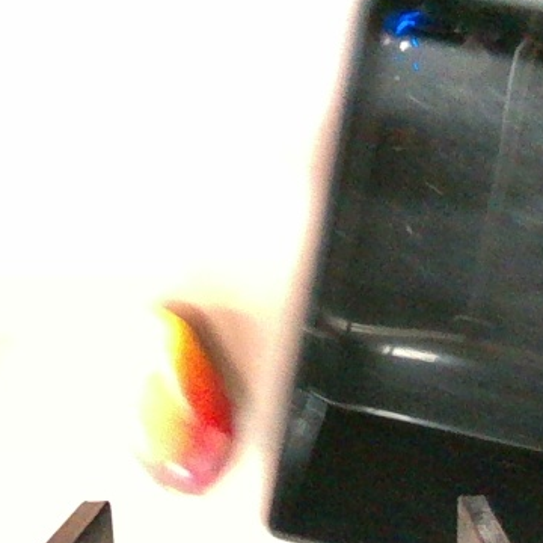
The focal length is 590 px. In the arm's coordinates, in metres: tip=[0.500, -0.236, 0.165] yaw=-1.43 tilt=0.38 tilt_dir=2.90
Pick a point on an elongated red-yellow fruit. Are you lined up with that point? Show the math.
Elongated red-yellow fruit: at (184, 397)
Where the gripper would land: (353, 265)
Error right in the image ≈ -0.090 m
Error up in the image ≈ -0.067 m
Image right, in the arm's axes = (cos(yaw), sin(yaw)) = (cos(-1.43), sin(-1.43)) = (0.140, -0.990)
Image up, in the arm's axes = (-sin(yaw), cos(yaw)) = (0.990, 0.140)
Move = error right × image right + error up × image up = -0.090 × (0.140, -0.990) + (-0.067) × (0.990, 0.140) = (-0.079, 0.080) m
New position = tip + move = (0.500, -0.236) + (-0.079, 0.080) = (0.421, -0.156) m
Distance to move = √((-0.079)² + 0.080²) = 0.112 m
Lined up (within 0.02 m)? 0.112 ≥ 0.02, so no
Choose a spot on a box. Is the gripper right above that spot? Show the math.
Box: at (337, 284)
Where the gripper would land: (353, 265)
Error right in the image ≈ -0.009 m
Error up in the image ≈ -0.012 m
Image right, in the arm's axes = (cos(yaw), sin(yaw)) = (cos(-1.43), sin(-1.43)) = (0.140, -0.990)
Image up, in the arm's axes = (-sin(yaw), cos(yaw)) = (0.990, 0.140)
Move = error right × image right + error up × image up = -0.009 × (0.140, -0.990) + (-0.012) × (0.990, 0.140) = (-0.013, 0.007) m
New position = tip + move = (0.500, -0.236) + (-0.013, 0.007) = (0.487, -0.229) m
Distance to move = √((-0.013)² + 0.007²) = 0.015 m
Lined up (within 0.02 m)? 0.015 < 0.02, so yes
